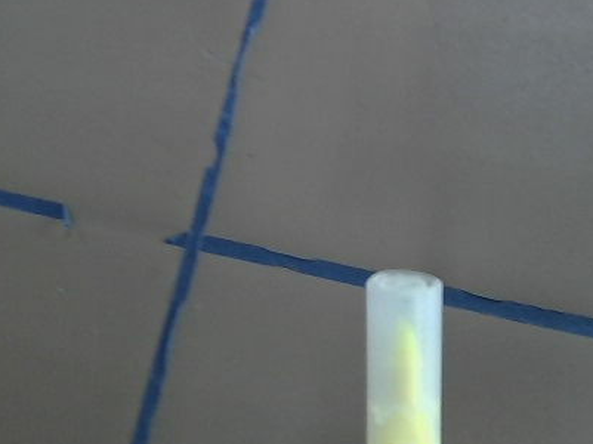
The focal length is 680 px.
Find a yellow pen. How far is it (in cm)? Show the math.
Pixel: (404, 299)
Endpoints: (367, 392), (439, 392)
Span in pixels = 439 − 367 = 72 px
Actual span ≈ 1.5 cm
Depth = focal length × actual span ÷ span in pixels = 680 × 1.5 ÷ 72 = 14.2 cm
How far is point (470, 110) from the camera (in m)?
0.398
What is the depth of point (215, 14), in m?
0.449
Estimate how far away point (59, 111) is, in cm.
45.3
